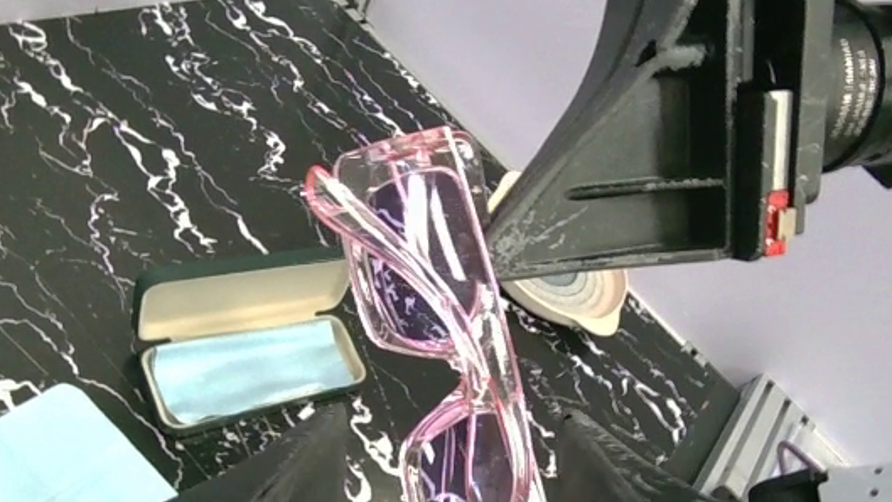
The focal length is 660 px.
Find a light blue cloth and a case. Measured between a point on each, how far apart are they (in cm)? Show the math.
Light blue cloth: pixel (236, 374), depth ≈ 48.6 cm
Case: pixel (213, 299), depth ≈ 46.3 cm
Gap across the image ≈ 5.5 cm
Depth gap = 48.6 − 46.3 = 2.3 cm
Distance = √(gap across the image² + depth gap²) = √(5.5² + 2.3²) = 6.0 cm
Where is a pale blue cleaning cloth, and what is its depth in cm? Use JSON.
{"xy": [44, 475], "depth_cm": 40.1}
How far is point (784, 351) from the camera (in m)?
0.795
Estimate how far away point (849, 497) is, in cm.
47.0
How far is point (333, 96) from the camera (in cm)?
72.8
